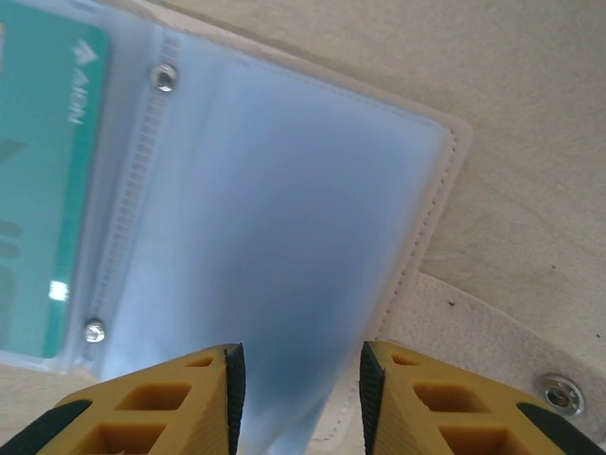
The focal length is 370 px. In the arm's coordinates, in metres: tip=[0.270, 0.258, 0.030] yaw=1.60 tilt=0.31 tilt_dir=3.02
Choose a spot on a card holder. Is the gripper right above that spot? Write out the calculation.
Card holder: at (268, 193)
Going straight down, the gripper lands at: (301, 332)
Gap right in the picture ≈ -0.009 m
Gap up in the picture ≈ 0.040 m
Picture right, in the arm's axes = (cos(yaw), sin(yaw)) = (cos(1.60), sin(1.60)) = (-0.029, 1.000)
Picture up, in the arm's axes = (-sin(yaw), cos(yaw)) = (-1.000, -0.029)
Move = gap right * picture right + gap up * picture up = -0.009 * (-0.029, 1.000) + 0.040 * (-1.000, -0.029) = (-0.040, -0.010) m
Target = tip + move = (0.270, 0.258) + (-0.040, -0.010) = (0.230, 0.248) m
Length of the move = sqrt((-0.040)^2 + (-0.010)^2) = 0.041 m
Lined up (within 0.02 m)? 0.041 >= 0.02, so no
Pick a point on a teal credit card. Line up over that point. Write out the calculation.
Teal credit card: at (53, 56)
Going straight down, the gripper lands at: (301, 332)
Gap right in the picture ≈ -0.056 m
Gap up in the picture ≈ 0.073 m
Picture right, in the arm's axes = (cos(yaw), sin(yaw)) = (cos(1.60), sin(1.60)) = (-0.029, 1.000)
Picture up, in the arm's axes = (-sin(yaw), cos(yaw)) = (-1.000, -0.029)
Move = gap right * picture right + gap up * picture up = -0.056 * (-0.029, 1.000) + 0.073 * (-1.000, -0.029) = (-0.071, -0.058) m
Target = tip + move = (0.270, 0.258) + (-0.071, -0.058) = (0.199, 0.200) m
Length of the move = sqrt((-0.071)^2 + (-0.058)^2) = 0.092 m
Lined up before the move (within 0.02 m)? 0.092 >= 0.02, so no
